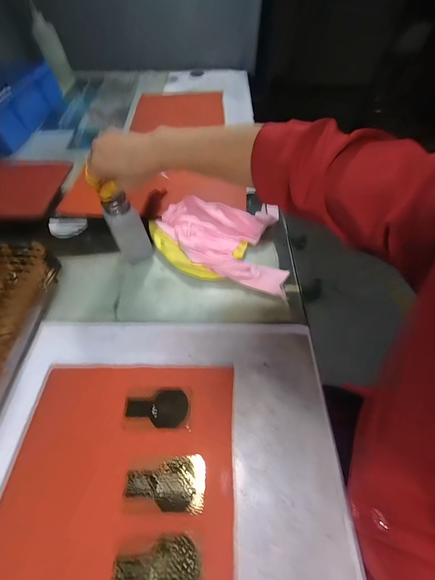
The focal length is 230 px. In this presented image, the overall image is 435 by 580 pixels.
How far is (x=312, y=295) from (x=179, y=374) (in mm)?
1247

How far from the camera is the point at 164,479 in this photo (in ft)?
0.882

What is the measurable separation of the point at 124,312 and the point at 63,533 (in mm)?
269

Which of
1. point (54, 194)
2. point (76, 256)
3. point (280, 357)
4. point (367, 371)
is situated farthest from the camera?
point (367, 371)

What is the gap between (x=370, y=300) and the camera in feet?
4.279

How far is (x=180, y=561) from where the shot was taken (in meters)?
0.234

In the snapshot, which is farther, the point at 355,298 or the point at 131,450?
the point at 355,298

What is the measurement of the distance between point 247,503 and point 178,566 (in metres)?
0.086

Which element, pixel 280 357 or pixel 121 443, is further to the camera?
pixel 280 357

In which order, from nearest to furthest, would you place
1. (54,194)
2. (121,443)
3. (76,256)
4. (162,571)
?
(162,571), (121,443), (76,256), (54,194)

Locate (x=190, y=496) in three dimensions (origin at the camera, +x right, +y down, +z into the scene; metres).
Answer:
(-0.031, 0.231, 0.260)

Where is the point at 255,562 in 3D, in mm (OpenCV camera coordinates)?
(39, 280, 239)

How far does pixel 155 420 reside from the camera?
30.0 cm

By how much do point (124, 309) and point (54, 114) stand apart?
0.804 m

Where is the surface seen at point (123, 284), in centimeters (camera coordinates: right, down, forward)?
(-17.7, -1.1, 43.9)

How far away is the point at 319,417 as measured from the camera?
0.982 feet

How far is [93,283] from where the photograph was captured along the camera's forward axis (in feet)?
1.438

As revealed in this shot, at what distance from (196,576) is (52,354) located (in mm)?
322

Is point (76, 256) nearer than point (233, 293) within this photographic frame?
No

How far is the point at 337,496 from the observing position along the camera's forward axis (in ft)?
0.865

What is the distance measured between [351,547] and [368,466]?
0.133m

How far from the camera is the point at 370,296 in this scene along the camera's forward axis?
130.1 centimetres

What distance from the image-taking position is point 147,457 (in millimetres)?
280
